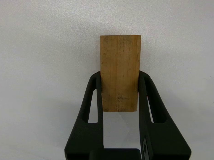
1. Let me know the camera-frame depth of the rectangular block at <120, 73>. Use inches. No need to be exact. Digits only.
5
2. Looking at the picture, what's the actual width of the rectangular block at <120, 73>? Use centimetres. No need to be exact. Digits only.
3
